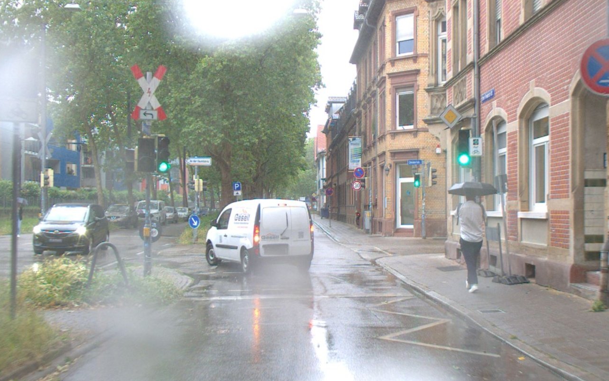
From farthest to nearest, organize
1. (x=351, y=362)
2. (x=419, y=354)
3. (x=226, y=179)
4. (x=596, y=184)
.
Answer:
(x=226, y=179) → (x=596, y=184) → (x=419, y=354) → (x=351, y=362)

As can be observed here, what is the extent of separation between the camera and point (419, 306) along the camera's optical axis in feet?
40.3

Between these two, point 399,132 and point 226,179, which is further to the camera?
point 226,179

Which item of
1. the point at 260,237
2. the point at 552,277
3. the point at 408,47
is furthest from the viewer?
the point at 408,47

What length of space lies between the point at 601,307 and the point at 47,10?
7.85 meters

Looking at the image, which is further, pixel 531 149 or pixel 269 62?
pixel 269 62

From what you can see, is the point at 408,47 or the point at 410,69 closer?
the point at 410,69

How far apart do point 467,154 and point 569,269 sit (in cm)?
590

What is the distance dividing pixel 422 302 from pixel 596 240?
3024mm

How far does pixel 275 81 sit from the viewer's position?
5125 cm

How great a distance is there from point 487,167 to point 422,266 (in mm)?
3242

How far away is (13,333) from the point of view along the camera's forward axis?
744 centimetres

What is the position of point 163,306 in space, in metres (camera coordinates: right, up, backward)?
(-2.34, -1.84, -12.74)

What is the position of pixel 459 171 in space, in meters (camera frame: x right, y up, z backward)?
(4.31, 0.49, -21.11)

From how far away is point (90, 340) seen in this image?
29.3 ft

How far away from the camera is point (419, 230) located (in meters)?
35.8

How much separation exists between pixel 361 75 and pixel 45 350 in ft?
151

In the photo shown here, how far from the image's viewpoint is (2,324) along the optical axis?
759 cm

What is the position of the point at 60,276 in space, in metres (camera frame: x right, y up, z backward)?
(-4.02, -1.35, -12.74)

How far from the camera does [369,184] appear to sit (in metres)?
46.6

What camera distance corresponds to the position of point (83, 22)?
822 cm

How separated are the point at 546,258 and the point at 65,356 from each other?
349 inches

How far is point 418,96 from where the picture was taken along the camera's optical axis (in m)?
36.0
